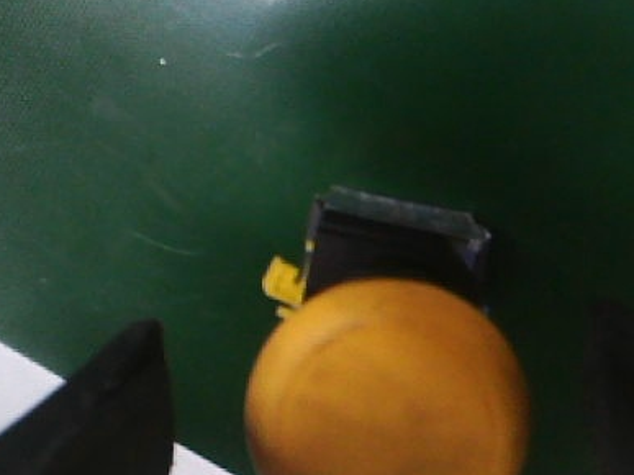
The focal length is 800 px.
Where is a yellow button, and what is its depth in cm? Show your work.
Position in the image: (390, 410)
Edge pixels: (246, 417), (528, 417)
Span in pixels = 528 - 246 = 282 px
Real span ≈ 4.0 cm
Depth = focal length * real span / span in pixels = 800 * 4.0 / 282 = 11.3 cm
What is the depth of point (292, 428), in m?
0.110
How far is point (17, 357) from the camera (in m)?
0.258
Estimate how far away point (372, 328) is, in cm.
11.2
